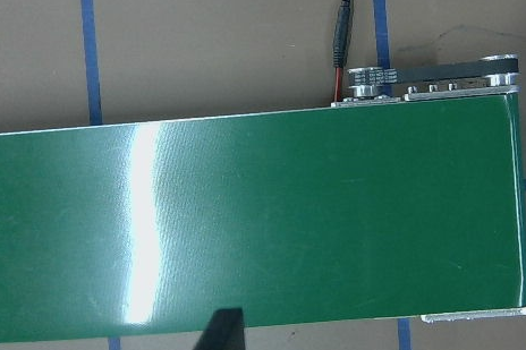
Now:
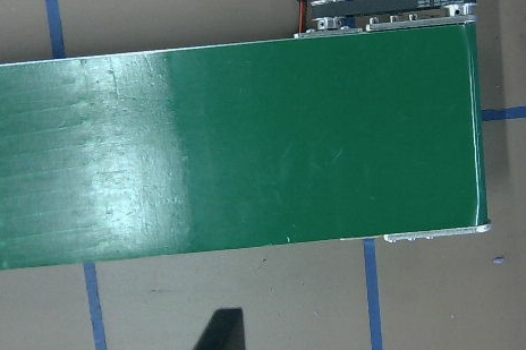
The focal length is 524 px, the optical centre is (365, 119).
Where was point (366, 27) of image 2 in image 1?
[405, 97]
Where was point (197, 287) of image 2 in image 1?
out of view
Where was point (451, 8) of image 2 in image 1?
[492, 78]
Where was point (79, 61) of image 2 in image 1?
[115, 128]
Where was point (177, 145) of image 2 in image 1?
[208, 215]
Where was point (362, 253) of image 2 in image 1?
[396, 330]
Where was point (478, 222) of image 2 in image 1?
[522, 303]
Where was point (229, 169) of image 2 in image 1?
[260, 241]
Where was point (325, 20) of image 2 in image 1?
[362, 88]
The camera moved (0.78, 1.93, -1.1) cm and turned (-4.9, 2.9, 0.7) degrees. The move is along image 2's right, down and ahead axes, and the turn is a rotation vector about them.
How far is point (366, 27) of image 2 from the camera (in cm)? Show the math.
Same point in image 1: (405, 97)
Lens distortion: small
Corrected for the turn = (405, 97) rotated by (4.9, -2.9, -0.7) degrees = (378, 52)
Shift in y = 52 - 27 = 25 px
Pixels from centre = 52 - 119 = -67 px
Depth = (focal length × move down - pixels from centre × move ahead) / shift = (524 × 1.93 - (-67) × (-1.1)) / 25 = (1011.32 - 73.7) / 25 = 937.62 / 25 = 37.5 cm
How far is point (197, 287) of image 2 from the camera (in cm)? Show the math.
Same point in image 1: out of view, so can't triangulate
Depth ≈ 46.0 cm
